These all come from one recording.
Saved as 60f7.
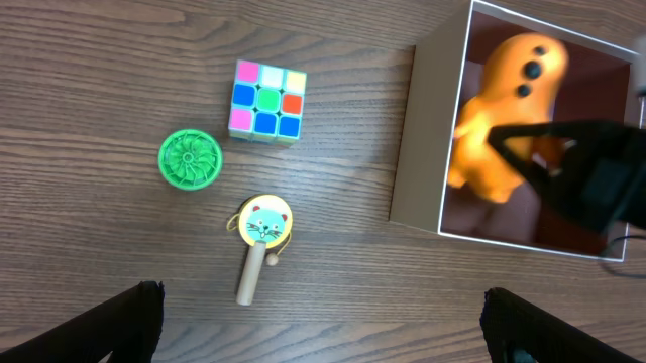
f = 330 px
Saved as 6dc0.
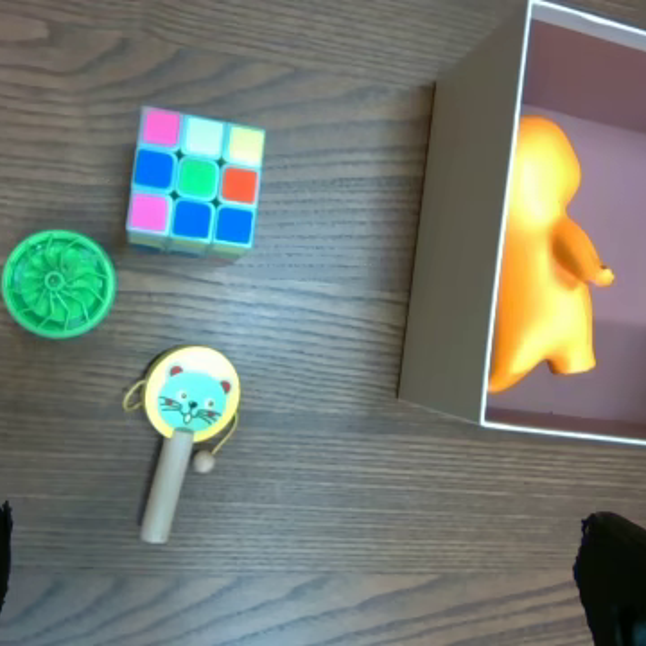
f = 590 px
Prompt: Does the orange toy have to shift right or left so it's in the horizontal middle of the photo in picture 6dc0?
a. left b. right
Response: a

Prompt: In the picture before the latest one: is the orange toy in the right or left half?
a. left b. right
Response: b

